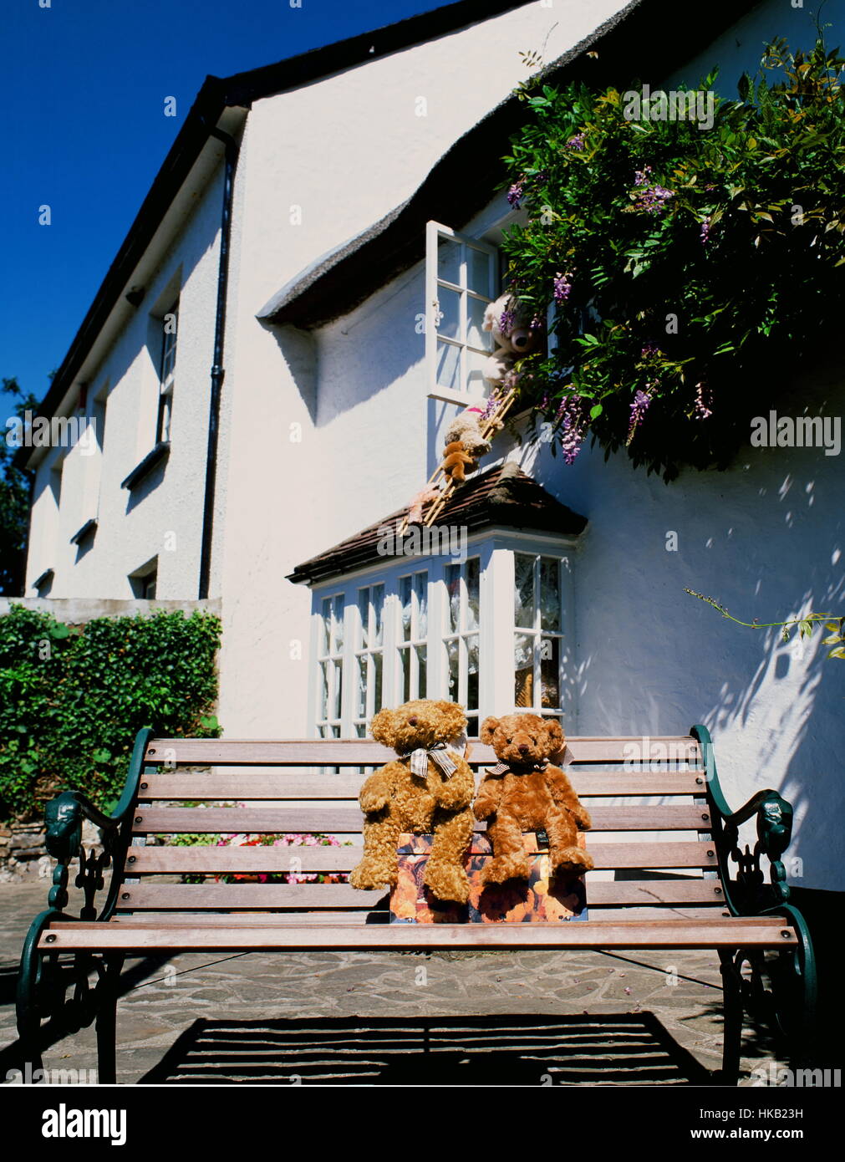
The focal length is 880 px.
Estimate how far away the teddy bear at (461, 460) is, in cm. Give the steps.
Opposite edges: (457, 440), (457, 486)
True span ≈ 32.7 cm
Span in pixels = 486 - 440 = 46 px
Distance = focal length * true span / span in pixels = 880 * 32.7 / 46 = 625.6 cm
